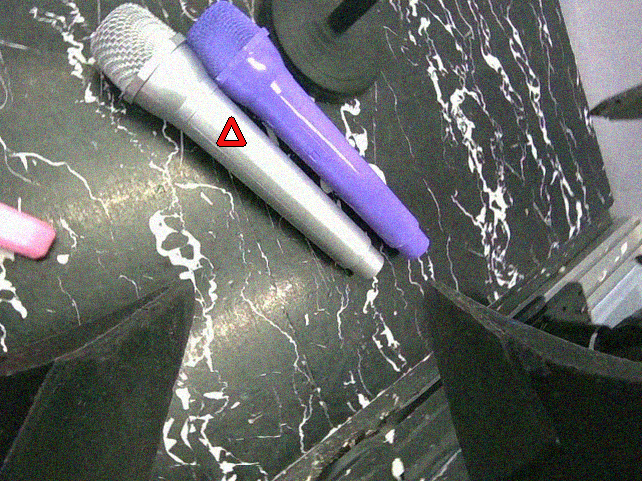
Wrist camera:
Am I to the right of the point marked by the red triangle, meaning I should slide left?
Yes.
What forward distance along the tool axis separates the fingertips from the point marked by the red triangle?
Approx. 123mm.
